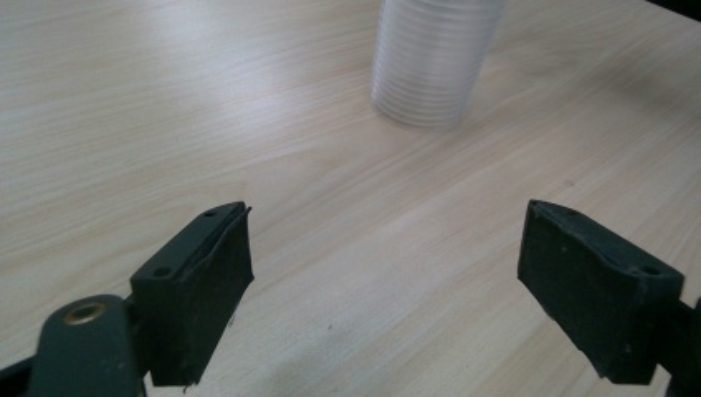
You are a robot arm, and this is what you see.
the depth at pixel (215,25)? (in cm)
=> 31.3 centimetres.
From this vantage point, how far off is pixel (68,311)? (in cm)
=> 6.3 centimetres.
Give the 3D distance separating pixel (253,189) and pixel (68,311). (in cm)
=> 13.9 centimetres.
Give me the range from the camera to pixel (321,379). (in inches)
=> 5.6 inches.
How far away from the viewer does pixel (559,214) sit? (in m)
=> 0.087 metres.
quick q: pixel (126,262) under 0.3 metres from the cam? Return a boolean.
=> True
